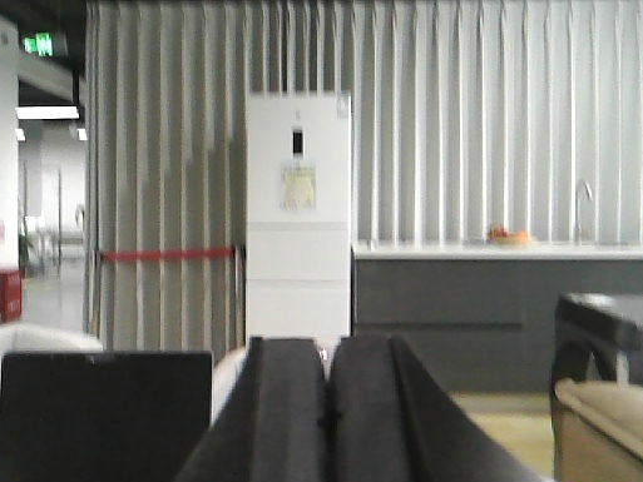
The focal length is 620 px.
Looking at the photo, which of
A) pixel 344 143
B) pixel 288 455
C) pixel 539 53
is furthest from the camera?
pixel 539 53

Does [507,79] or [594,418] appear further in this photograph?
[507,79]

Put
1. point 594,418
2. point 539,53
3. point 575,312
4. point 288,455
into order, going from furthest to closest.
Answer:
1. point 539,53
2. point 575,312
3. point 594,418
4. point 288,455

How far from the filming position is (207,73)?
13.643 ft

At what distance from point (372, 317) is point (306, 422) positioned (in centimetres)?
347.3

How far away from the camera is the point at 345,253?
340.7cm

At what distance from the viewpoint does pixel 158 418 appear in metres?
0.881

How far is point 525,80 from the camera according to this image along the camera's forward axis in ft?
13.191

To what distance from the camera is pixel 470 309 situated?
3.499 meters

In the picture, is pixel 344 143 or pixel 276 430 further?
pixel 344 143

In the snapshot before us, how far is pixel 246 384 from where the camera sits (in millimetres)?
101

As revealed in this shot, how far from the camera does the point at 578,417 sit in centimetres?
165.7

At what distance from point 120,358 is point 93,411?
80 mm

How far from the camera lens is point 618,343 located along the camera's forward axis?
1.882 m

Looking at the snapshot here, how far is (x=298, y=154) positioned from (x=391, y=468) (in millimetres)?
3368

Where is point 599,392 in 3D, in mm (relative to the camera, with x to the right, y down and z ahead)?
(718, 390, 1629)

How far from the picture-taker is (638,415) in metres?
1.466

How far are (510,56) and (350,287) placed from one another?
188.5 centimetres

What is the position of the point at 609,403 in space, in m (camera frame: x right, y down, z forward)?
(0.713, 0.402, 1.564)

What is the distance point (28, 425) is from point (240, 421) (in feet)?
3.002

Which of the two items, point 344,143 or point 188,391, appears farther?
point 344,143

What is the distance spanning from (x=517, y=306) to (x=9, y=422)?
3.023 m

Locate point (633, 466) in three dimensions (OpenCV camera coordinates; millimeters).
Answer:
(685, 494, 1393)
